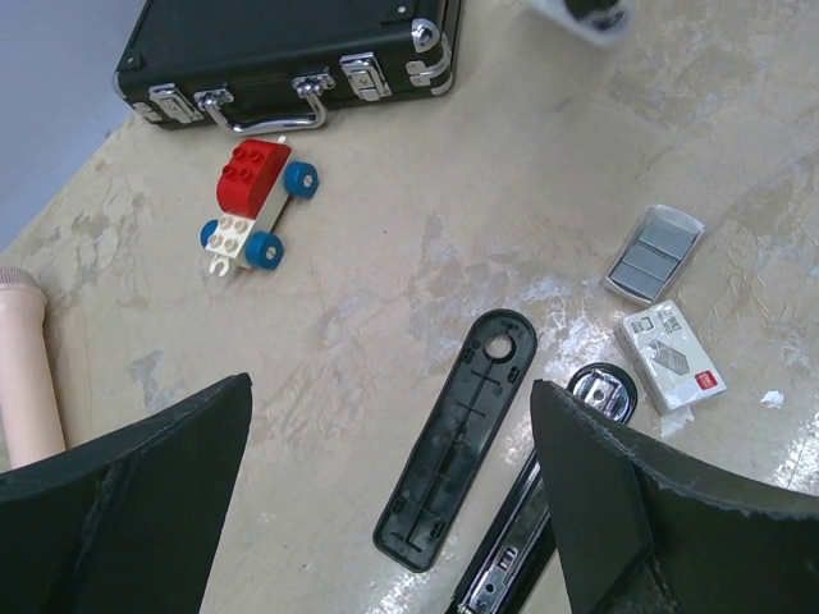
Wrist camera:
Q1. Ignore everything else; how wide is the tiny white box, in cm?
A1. 3.3

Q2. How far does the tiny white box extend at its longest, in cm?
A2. 5.3

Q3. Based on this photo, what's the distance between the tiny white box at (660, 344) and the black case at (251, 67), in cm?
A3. 35.3

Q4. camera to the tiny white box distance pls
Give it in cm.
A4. 26.3

